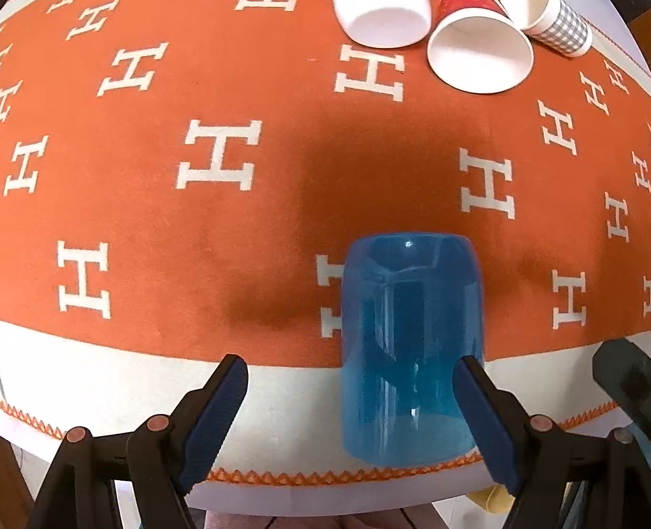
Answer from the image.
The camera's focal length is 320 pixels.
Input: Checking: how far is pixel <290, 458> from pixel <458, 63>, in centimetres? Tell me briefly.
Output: Taking depth into account, pixel <290, 458> and pixel <458, 63> are 28.6 cm apart.
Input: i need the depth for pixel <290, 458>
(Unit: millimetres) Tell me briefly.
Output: The distance between the lens and pixel <290, 458> is 167 mm.
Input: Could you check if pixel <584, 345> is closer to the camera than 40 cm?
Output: yes
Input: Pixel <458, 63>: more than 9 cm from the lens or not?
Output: yes
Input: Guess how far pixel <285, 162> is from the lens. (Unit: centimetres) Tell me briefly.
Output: In this image, the depth of pixel <285, 162> is roughly 17.7 cm.
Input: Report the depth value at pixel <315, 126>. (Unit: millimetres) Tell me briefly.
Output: From the viewpoint of this photo, pixel <315, 126> is 180 mm away.
